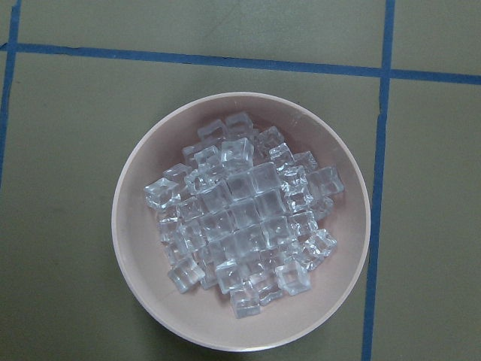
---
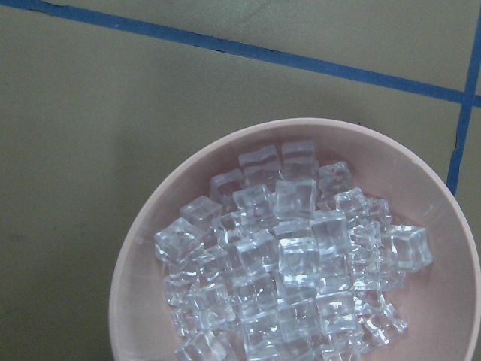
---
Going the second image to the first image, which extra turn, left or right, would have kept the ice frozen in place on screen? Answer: left
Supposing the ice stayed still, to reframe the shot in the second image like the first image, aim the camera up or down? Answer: up
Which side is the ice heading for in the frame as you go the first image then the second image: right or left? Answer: right
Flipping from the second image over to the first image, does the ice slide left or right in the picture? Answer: left
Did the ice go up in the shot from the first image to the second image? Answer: yes
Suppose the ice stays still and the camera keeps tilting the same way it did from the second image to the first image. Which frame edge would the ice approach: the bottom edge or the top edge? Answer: the bottom edge
